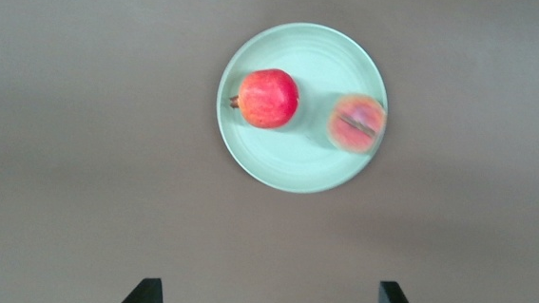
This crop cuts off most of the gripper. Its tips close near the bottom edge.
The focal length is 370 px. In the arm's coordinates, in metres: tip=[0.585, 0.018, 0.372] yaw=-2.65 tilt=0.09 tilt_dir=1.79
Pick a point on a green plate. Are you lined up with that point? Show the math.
Green plate: pixel (306, 154)
Where the gripper would land: (293, 145)
Error right in the image ~ 0.017 m
Error up in the image ~ -0.013 m
Image right, in the arm's axes = (cos(yaw), sin(yaw)) = (cos(-2.65), sin(-2.65)) = (-0.882, -0.472)
Image up, in the arm's axes = (-sin(yaw), cos(yaw)) = (0.472, -0.882)
Move = error right * image right + error up * image up = 0.017 * (-0.882, -0.472) + (-0.013) * (0.472, -0.882) = (-0.021, 0.003) m
Target = tip + move = (0.585, 0.018) + (-0.021, 0.003) = (0.564, 0.021) m
Length of the move = sqrt((-0.021)**2 + 0.003**2) = 0.021 m
Lined up (within 0.02 m)? 0.021 >= 0.02, so no
